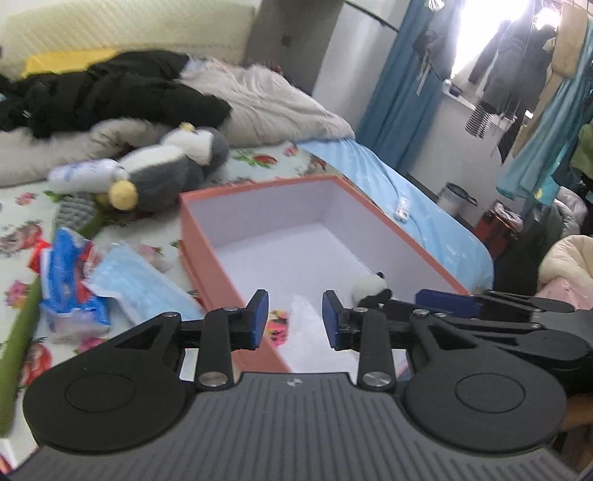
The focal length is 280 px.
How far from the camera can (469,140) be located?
1891mm

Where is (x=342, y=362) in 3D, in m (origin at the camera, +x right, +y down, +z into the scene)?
(0.059, 0.165, 0.327)

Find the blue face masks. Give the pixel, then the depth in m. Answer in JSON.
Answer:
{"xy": [137, 285], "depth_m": 0.348}

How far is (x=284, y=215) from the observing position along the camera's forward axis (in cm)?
52.3

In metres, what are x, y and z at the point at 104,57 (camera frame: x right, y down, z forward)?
(-1.166, -1.071, 1.119)

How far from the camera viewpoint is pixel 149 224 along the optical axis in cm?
46.4

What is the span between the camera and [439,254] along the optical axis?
24.96 inches

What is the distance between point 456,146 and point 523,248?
3.709 ft

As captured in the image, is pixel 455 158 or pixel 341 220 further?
pixel 455 158

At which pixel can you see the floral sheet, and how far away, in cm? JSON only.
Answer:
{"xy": [259, 159], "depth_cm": 75.9}

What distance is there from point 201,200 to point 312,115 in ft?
2.786

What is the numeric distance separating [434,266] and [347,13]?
199.1 centimetres

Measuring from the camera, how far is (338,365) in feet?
1.057

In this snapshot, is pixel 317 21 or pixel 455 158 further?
pixel 455 158

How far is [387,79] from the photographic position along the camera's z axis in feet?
7.023

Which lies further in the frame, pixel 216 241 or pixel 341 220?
pixel 341 220

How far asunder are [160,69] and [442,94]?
2.190m

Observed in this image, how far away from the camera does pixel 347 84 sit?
2.026 meters

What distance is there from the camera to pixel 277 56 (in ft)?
6.426
